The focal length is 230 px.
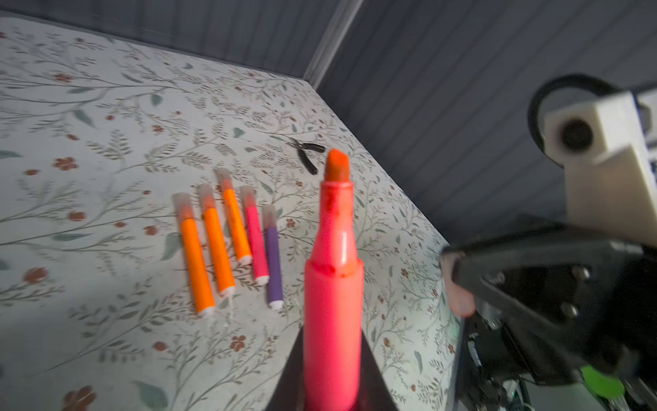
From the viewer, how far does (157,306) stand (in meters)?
0.20

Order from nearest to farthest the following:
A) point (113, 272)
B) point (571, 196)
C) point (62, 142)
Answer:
point (571, 196), point (113, 272), point (62, 142)

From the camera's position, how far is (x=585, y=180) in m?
0.14

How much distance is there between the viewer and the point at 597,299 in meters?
0.13

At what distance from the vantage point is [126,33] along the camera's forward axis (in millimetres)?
408

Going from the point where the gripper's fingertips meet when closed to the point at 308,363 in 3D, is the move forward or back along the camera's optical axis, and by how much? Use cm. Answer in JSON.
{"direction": "back", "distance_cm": 3.6}

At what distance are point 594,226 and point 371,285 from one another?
0.27 metres

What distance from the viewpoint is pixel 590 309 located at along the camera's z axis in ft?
0.42

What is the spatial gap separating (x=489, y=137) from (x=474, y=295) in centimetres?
55.3

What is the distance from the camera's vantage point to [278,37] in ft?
2.00

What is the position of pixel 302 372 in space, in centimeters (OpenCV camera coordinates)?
(-0.8, 4.7, 7.0)

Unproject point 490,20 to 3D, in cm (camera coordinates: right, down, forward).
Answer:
(35.8, -38.2, 51.0)

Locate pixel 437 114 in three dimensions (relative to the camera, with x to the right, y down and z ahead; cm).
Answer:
(28.8, -22.6, 61.3)

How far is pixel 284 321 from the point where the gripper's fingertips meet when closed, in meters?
0.18

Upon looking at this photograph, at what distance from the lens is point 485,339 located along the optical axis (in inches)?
15.11

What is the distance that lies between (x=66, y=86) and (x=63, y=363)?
0.29m

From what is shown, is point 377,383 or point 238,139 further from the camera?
point 238,139

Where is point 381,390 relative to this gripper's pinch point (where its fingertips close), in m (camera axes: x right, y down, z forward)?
(0.015, -0.004, -0.032)

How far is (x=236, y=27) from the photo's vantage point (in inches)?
20.60

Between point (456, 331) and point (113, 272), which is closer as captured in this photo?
point (113, 272)

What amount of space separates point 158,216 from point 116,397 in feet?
0.48

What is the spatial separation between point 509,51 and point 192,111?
652 millimetres

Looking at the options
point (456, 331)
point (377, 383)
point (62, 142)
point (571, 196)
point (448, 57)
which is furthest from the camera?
point (448, 57)

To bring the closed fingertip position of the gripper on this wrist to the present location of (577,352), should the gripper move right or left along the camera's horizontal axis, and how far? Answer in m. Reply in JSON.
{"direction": "right", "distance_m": 0.144}

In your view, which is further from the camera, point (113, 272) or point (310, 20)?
point (310, 20)

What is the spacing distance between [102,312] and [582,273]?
32.7cm

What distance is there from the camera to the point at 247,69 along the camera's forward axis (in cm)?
55.9
